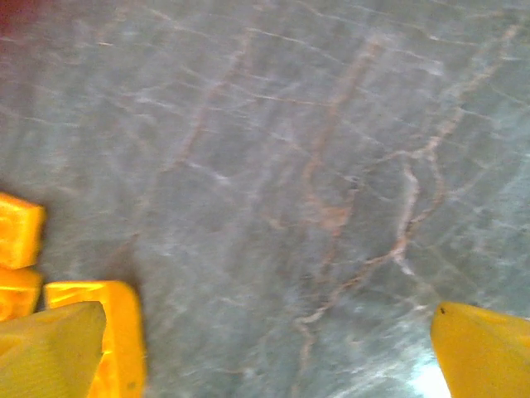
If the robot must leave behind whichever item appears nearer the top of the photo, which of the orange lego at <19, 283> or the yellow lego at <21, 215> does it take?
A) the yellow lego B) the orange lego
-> B)
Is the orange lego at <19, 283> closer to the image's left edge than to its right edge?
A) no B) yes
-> B)
